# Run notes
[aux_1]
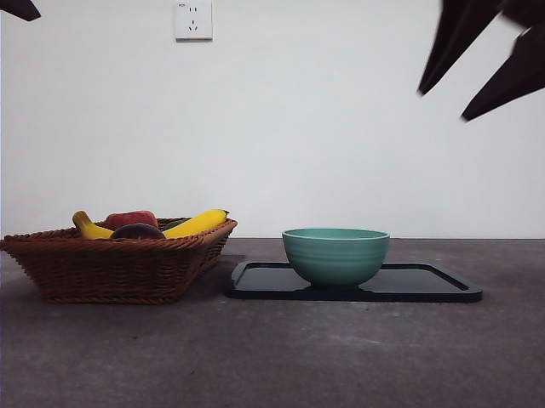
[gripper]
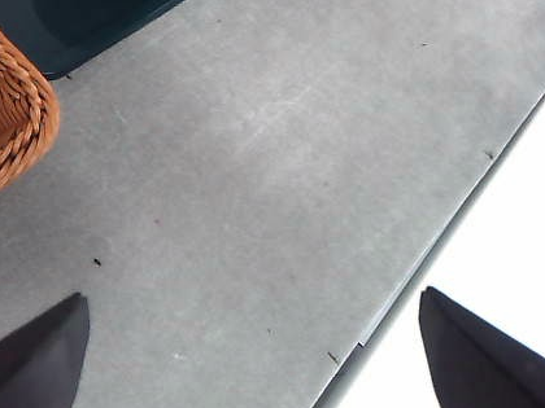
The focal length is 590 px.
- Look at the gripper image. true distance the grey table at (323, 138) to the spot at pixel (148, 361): 0.196 m
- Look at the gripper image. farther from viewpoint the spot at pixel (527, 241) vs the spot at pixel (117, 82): The spot at pixel (527, 241)
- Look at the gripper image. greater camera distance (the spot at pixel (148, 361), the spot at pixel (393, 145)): The spot at pixel (393, 145)
